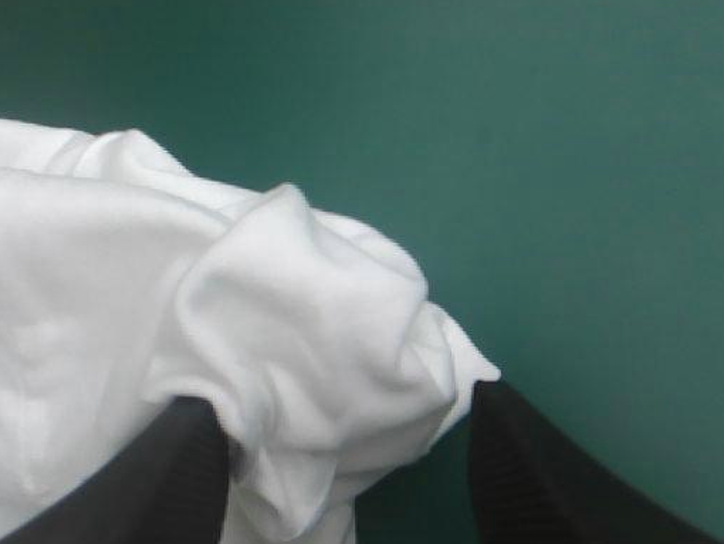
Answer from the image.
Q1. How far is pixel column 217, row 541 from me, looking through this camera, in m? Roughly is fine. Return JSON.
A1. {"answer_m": 0.11}

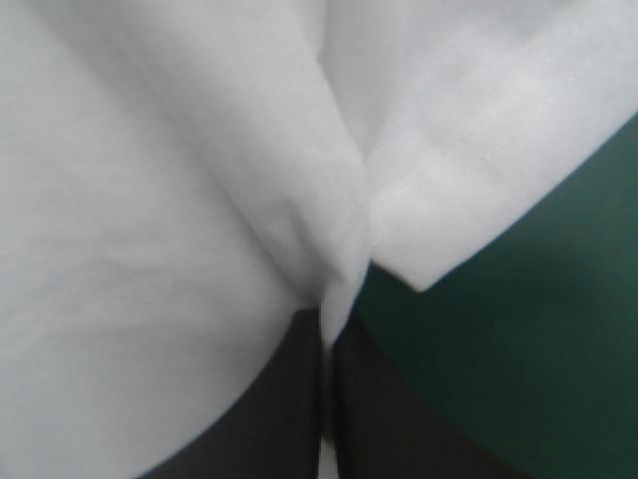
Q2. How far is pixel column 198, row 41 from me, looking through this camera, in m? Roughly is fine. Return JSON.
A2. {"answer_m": 0.10}

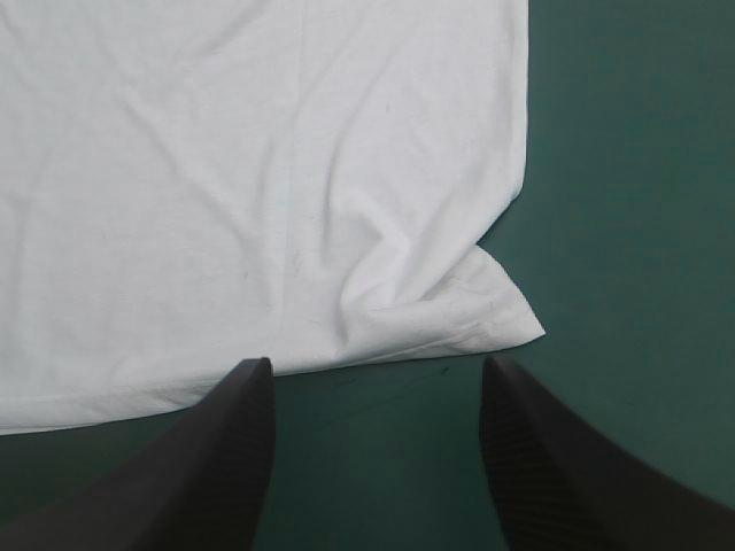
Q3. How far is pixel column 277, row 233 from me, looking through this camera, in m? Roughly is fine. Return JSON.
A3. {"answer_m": 0.37}

